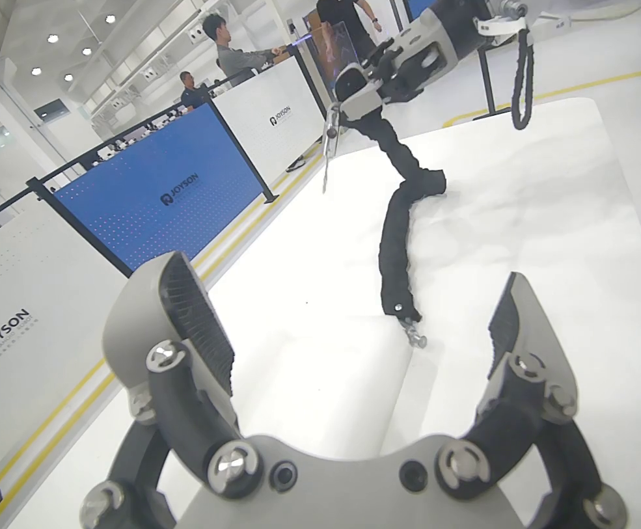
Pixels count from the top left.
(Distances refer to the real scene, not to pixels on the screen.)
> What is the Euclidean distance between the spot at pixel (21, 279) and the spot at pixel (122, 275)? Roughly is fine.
57 centimeters
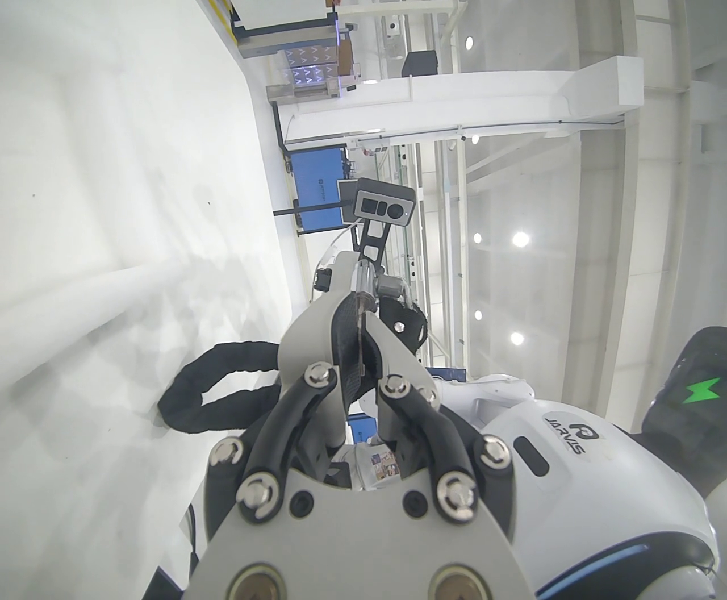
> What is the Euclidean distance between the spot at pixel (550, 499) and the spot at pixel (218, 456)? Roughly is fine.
41 centimeters
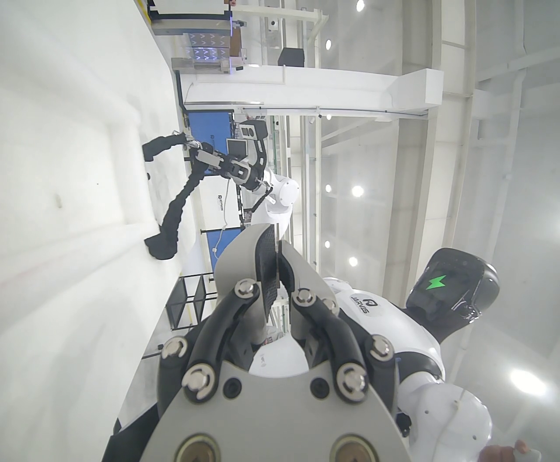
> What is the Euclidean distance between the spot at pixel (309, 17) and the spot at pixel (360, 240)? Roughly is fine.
490 centimeters
